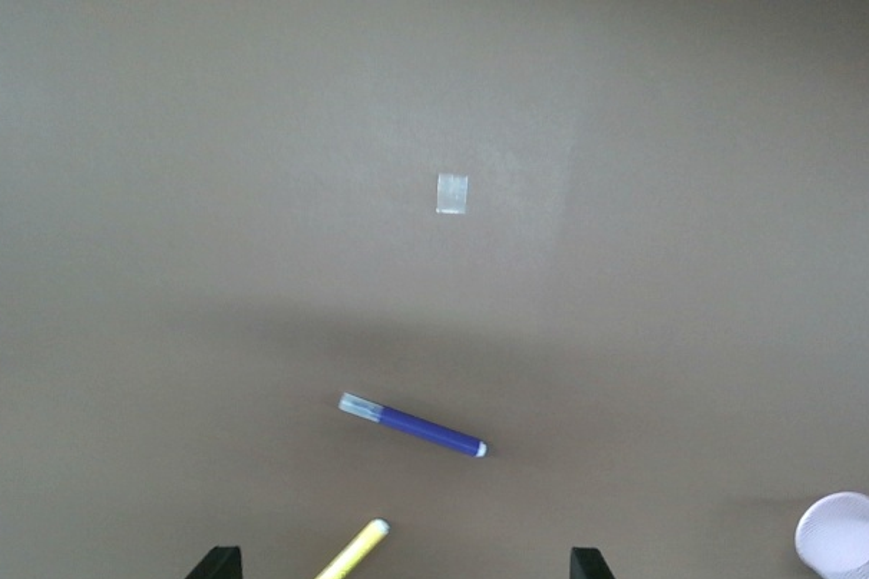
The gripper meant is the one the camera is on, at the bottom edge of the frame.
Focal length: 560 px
Operator: Is the purple pen at 353,404 on the gripper's line, within 1.5 inches? Reply YES or NO.
Robot: NO
Operator: Left/right offset of the yellow pen at 374,530 with respect to the end effector in inches? Roughly is fine.
Robot: 2 inches to the left
Operator: What is the forward (approach-axis) distance from the jaw tips to the yellow pen at 374,530 in inches? Roughly is fine.
Robot: 13 inches
Operator: Teleop check — nudging the hand 6.4 inches forward, would it still be short of the purple pen at 353,404? Reply YES or NO.
Robot: YES
